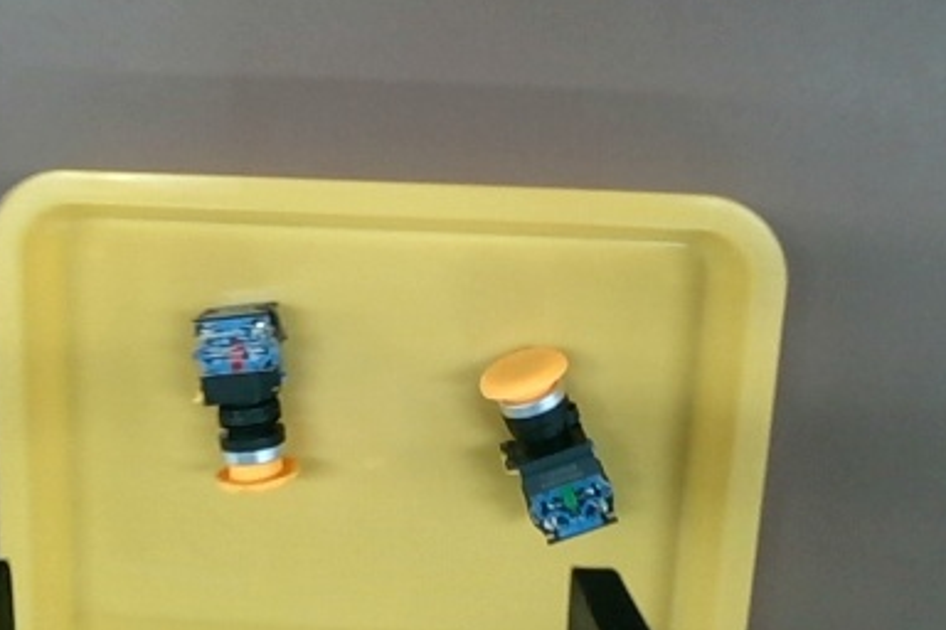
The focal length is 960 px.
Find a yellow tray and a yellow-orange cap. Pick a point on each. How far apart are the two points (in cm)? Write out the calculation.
Yellow tray: pixel (370, 609), depth ≈ 45.2 cm
Yellow-orange cap: pixel (518, 377), depth ≈ 40.2 cm
Offset across the image ≈ 13.2 cm
Depth offset = 45.2 − 40.2 = 5.0 cm
Total distance = √(offset across the image² + depth offset²) = √(13.2² + 5.0²) = 14.1 cm
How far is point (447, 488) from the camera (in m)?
0.440
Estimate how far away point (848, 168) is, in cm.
40.6
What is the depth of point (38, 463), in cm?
42.6
